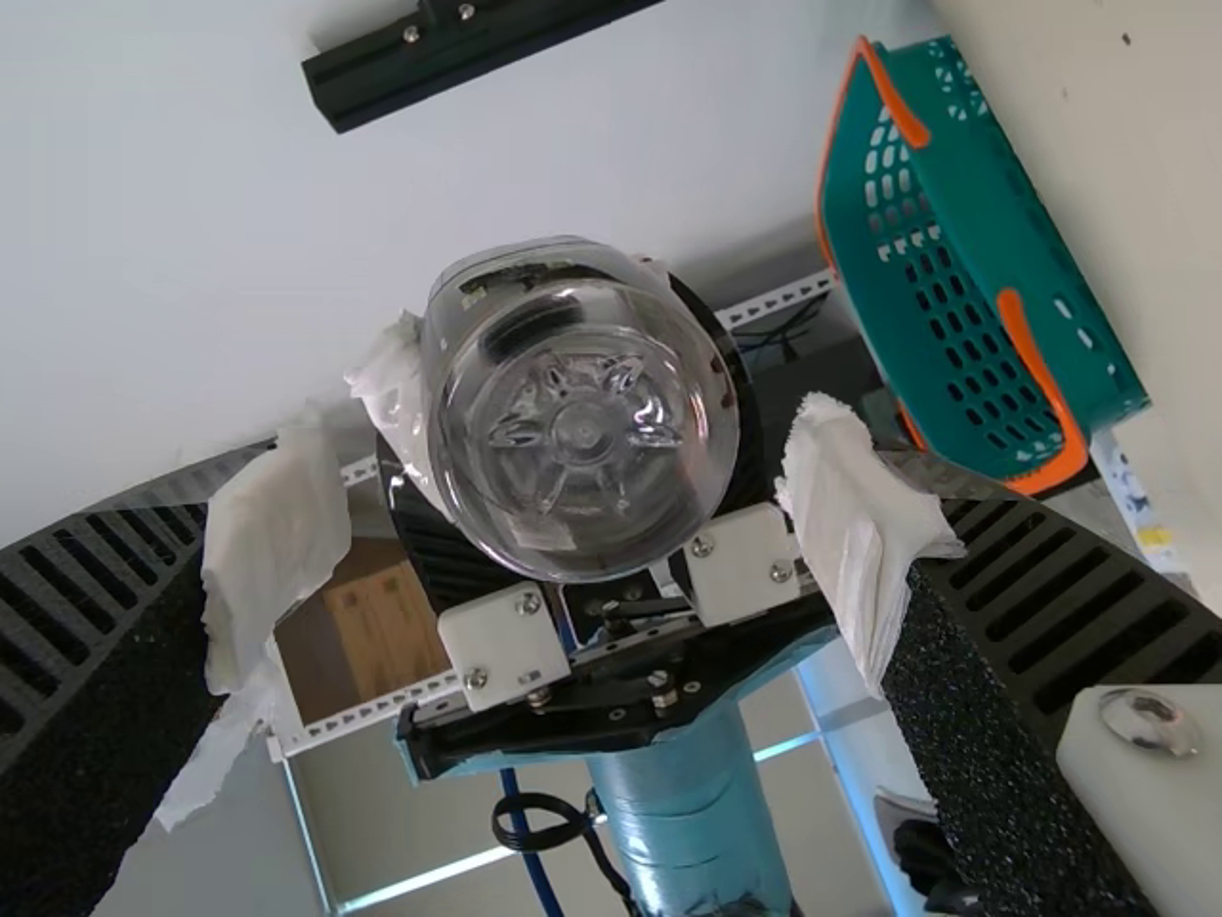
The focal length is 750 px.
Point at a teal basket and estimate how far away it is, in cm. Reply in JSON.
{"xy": [940, 199], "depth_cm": 53.9}
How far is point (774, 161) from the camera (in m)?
0.957
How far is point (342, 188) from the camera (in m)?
0.711
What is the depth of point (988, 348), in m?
0.753
